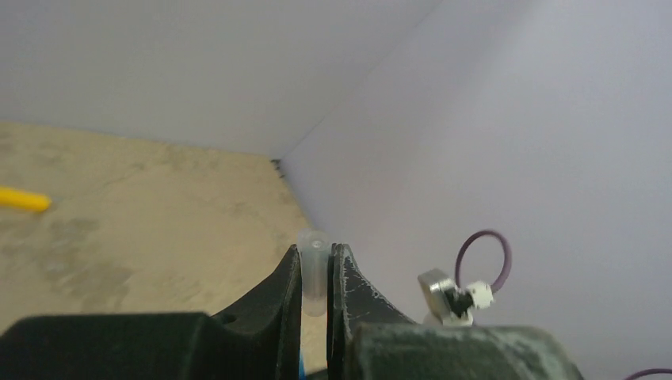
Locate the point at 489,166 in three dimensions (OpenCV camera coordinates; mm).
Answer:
(330, -59, 757)

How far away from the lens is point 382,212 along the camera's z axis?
87.9 centimetres

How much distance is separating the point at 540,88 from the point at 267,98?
58.6cm

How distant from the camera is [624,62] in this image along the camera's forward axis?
641 millimetres

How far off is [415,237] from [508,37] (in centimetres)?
49.7

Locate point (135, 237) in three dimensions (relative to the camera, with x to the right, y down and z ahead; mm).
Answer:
(-313, 68, 512)

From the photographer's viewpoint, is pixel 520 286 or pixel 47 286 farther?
pixel 520 286

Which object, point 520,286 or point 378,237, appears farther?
point 378,237

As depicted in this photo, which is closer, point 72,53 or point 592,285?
point 72,53

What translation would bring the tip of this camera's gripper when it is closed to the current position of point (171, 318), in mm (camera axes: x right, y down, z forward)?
(-10, -11, -113)

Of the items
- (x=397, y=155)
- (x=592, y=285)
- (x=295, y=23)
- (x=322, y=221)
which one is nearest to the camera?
(x=295, y=23)

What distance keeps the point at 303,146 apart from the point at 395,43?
0.376 meters

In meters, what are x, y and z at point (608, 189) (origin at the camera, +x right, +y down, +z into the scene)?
(0.517, -0.007, 0.652)

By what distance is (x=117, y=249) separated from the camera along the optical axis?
481mm

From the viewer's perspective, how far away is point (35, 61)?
43.9 cm

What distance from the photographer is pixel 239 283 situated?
1.999 feet

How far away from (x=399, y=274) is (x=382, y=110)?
421 mm

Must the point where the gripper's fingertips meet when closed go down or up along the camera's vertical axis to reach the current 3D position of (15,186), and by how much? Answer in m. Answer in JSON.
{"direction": "up", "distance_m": 0.033}

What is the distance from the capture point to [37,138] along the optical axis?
49.4cm

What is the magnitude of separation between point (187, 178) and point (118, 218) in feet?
0.588

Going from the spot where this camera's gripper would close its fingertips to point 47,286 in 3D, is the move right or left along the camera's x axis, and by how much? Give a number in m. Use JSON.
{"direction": "left", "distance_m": 0.335}

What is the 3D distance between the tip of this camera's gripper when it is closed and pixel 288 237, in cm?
67.5

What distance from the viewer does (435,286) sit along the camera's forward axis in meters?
0.314

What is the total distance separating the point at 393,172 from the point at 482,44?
35.6 cm

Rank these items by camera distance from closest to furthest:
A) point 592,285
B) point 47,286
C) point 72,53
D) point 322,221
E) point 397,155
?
1. point 47,286
2. point 72,53
3. point 592,285
4. point 397,155
5. point 322,221

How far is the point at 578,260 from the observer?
2.213 ft

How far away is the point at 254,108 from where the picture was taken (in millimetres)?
763
